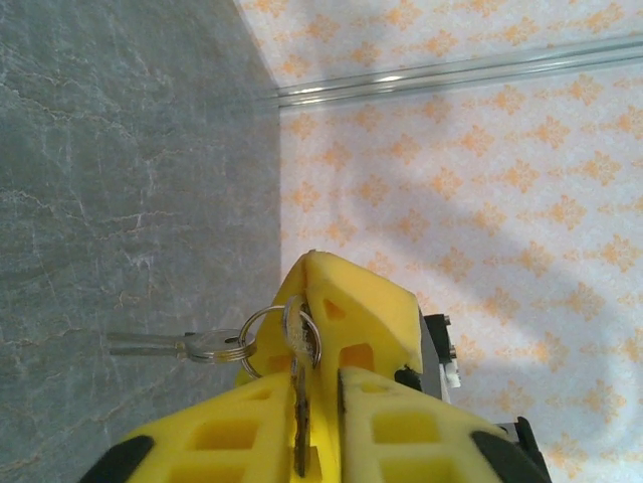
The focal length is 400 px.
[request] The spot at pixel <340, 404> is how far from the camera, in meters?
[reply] 0.08 m.
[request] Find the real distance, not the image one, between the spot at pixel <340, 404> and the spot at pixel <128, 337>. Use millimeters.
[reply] 226 mm.
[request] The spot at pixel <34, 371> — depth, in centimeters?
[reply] 19 cm.
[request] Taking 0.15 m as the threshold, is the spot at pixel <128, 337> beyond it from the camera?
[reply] Yes.
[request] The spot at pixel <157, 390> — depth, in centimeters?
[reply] 29 cm.
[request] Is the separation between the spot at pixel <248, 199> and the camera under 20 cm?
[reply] No.
